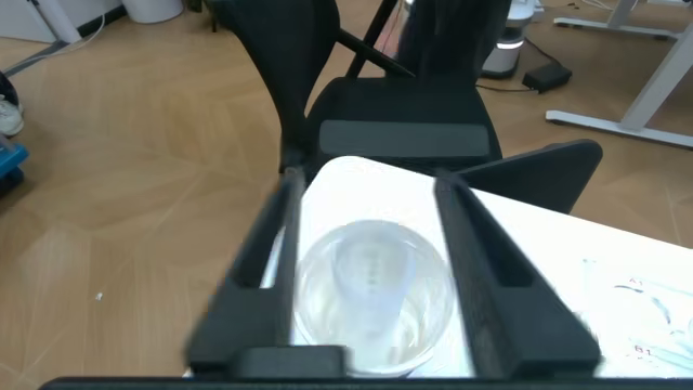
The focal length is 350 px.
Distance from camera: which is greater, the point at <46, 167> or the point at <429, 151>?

point at <46, 167>

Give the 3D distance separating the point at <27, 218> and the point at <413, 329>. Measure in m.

1.59

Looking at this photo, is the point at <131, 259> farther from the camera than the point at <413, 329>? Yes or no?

yes

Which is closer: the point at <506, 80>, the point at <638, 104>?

point at <638, 104>

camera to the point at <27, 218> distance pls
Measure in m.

1.25

